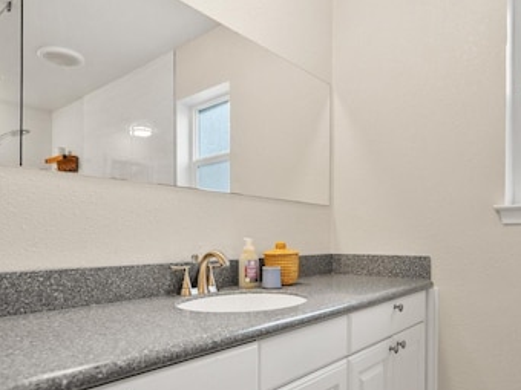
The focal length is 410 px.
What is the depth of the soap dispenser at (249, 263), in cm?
155.6
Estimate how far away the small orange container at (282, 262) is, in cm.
163.1
